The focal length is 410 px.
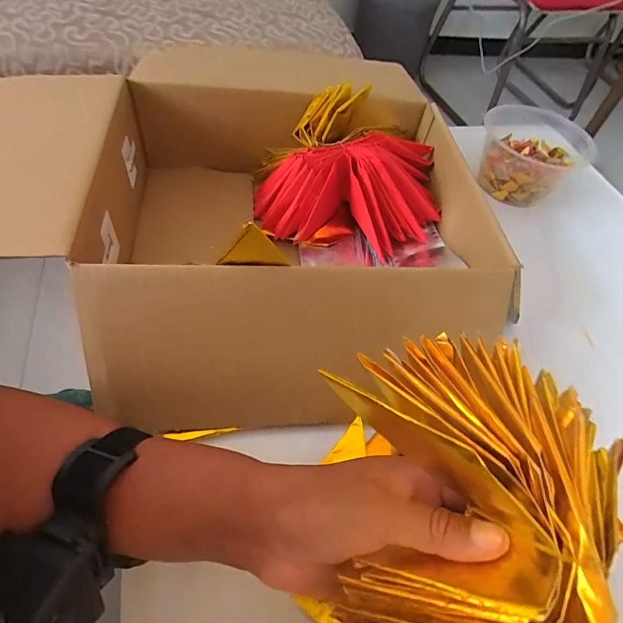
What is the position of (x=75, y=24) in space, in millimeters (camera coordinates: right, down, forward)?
(-484, -590, 847)

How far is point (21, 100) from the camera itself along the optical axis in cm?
41.0

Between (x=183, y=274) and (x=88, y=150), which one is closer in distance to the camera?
(x=183, y=274)

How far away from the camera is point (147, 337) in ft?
0.998

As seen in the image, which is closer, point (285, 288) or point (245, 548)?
point (245, 548)

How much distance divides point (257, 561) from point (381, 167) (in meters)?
0.342

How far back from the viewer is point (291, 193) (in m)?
0.424

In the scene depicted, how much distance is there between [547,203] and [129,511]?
579 millimetres

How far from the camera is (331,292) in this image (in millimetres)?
316

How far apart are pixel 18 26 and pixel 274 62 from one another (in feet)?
1.656

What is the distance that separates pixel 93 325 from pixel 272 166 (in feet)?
0.919

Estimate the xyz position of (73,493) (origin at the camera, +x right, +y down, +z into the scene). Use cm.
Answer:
(-12.5, 9.6, 21.7)

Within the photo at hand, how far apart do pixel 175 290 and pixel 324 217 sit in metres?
0.216

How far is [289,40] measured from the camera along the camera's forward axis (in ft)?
2.943

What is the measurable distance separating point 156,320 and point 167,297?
0.82 inches

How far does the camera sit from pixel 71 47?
2.664ft

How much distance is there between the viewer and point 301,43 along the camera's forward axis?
2.994ft

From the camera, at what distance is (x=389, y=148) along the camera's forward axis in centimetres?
42.6

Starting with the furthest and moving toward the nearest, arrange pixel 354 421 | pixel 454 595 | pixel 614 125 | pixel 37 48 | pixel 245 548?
pixel 614 125 → pixel 37 48 → pixel 354 421 → pixel 245 548 → pixel 454 595

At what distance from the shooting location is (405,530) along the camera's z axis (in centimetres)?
18.2

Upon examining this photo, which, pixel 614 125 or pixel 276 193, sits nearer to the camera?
pixel 276 193

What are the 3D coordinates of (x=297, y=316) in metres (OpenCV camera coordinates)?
(-0.011, 0.004, 0.323)

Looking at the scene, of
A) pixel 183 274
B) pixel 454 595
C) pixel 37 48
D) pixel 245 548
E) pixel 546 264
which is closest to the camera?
pixel 454 595
